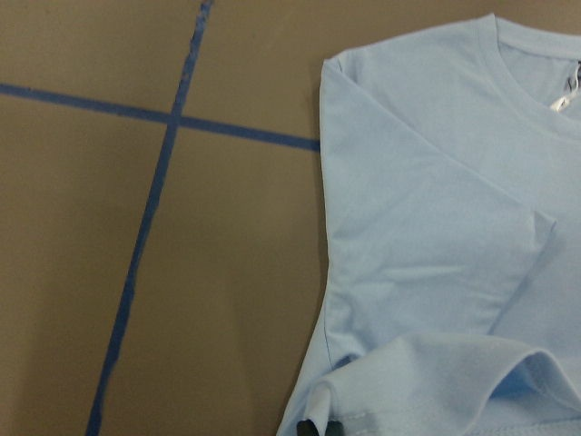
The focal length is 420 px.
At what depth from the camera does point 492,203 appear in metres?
0.332

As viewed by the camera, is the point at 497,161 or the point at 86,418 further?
the point at 497,161

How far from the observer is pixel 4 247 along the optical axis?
0.344 m

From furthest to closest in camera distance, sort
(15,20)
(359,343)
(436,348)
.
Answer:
(15,20)
(359,343)
(436,348)

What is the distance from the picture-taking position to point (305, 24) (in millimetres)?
383

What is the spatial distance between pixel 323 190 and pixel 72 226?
0.209m

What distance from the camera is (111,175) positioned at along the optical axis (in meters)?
0.356

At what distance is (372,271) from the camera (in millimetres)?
324

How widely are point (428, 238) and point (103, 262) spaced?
258 millimetres

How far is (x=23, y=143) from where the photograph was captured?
36.6 centimetres

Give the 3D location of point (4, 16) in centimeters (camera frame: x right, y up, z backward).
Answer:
(-26.9, 19.2, -39.4)

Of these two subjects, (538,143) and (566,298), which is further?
(538,143)

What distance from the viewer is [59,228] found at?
34.7cm

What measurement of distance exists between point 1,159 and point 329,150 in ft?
0.926

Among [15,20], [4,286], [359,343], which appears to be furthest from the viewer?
[15,20]

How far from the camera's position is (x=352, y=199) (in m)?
0.335

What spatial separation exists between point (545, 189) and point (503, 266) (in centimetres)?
7.7

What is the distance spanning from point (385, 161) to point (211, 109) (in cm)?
15.5

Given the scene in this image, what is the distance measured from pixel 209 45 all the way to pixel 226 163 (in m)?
0.114

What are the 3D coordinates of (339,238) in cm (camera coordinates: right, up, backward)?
(3.8, -1.4, -33.2)

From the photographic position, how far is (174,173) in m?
0.356

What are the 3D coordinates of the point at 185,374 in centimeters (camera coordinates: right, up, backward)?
(-8.0, -11.8, -32.2)

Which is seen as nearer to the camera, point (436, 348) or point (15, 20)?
point (436, 348)
